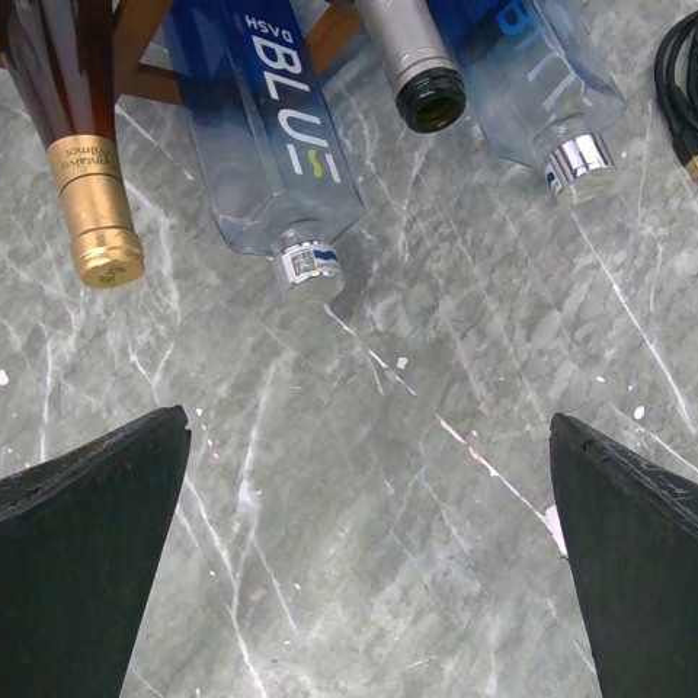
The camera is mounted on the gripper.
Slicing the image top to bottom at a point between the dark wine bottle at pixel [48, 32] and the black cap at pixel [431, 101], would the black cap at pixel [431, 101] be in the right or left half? right
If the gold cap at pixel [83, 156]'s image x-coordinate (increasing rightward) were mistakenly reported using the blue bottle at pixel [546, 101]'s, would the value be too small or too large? too large
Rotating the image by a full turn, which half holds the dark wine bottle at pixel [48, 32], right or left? left
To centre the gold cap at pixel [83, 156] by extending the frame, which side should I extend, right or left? left
